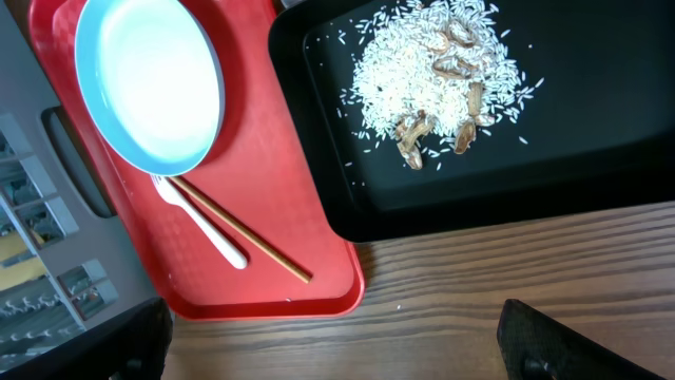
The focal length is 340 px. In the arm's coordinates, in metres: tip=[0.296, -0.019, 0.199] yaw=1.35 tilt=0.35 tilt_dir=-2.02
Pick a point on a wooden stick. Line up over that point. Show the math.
Wooden stick: pixel (176, 179)
Going straight down, the gripper lands at: (420, 151)
Offset right in the picture ≈ -0.260 m
Offset up in the picture ≈ -0.056 m
Picture right, in the arm's axes = (cos(yaw), sin(yaw)) = (cos(1.35), sin(1.35)) = (0.219, 0.976)
Picture up, in the arm's axes = (-sin(yaw), cos(yaw)) = (-0.976, 0.219)
Move = offset right × picture right + offset up × picture up = -0.260 × (0.219, 0.976) + (-0.056) × (-0.976, 0.219) = (-0.002, -0.266) m
Target = tip + move = (0.296, -0.019) + (-0.002, -0.266) = (0.294, -0.285) m
Distance to move = √((-0.002)² + (-0.266)²) = 0.266 m
Lined up to begin with (within 0.02 m)? 0.266 ≥ 0.02, so no
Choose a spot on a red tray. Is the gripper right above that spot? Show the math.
Red tray: pixel (251, 175)
Going straight down, the gripper lands at: (420, 151)
Offset right in the picture ≈ -0.165 m
Offset up in the picture ≈ -0.041 m
Picture right, in the arm's axes = (cos(yaw), sin(yaw)) = (cos(1.35), sin(1.35)) = (0.219, 0.976)
Picture up, in the arm's axes = (-sin(yaw), cos(yaw)) = (-0.976, 0.219)
Move = offset right × picture right + offset up × picture up = -0.165 × (0.219, 0.976) + (-0.041) × (-0.976, 0.219) = (0.004, -0.170) m
Target = tip + move = (0.296, -0.019) + (0.004, -0.170) = (0.300, -0.189) m
Distance to move = √(0.004² + (-0.170)²) = 0.170 m
Lined up (within 0.02 m)? 0.170 ≥ 0.02, so no
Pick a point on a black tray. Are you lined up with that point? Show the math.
Black tray: pixel (594, 163)
Going straight down, the gripper lands at: (420, 151)
Offset right in the picture ≈ 0.120 m
Offset up in the picture ≈ 0.002 m
Picture right, in the arm's axes = (cos(yaw), sin(yaw)) = (cos(1.35), sin(1.35)) = (0.219, 0.976)
Picture up, in the arm's axes = (-sin(yaw), cos(yaw)) = (-0.976, 0.219)
Move = offset right × picture right + offset up × picture up = 0.120 × (0.219, 0.976) + 0.002 × (-0.976, 0.219) = (0.024, 0.118) m
Target = tip + move = (0.296, -0.019) + (0.024, 0.118) = (0.320, 0.099) m
Distance to move = √(0.024² + 0.118²) = 0.120 m
Lined up (within 0.02 m)? 0.120 ≥ 0.02, so no
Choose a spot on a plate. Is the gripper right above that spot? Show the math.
Plate: pixel (149, 72)
Going straight down, the gripper lands at: (420, 151)
Offset right in the picture ≈ -0.275 m
Offset up in the picture ≈ 0.057 m
Picture right, in the arm's axes = (cos(yaw), sin(yaw)) = (cos(1.35), sin(1.35)) = (0.219, 0.976)
Picture up, in the arm's axes = (-sin(yaw), cos(yaw)) = (-0.976, 0.219)
Move = offset right × picture right + offset up × picture up = -0.275 × (0.219, 0.976) + 0.057 × (-0.976, 0.219) = (-0.116, -0.256) m
Target = tip + move = (0.296, -0.019) + (-0.116, -0.256) = (0.180, -0.275) m
Distance to move = √((-0.116)² + (-0.256)²) = 0.281 m
Lined up (within 0.02 m)? 0.281 ≥ 0.02, so no
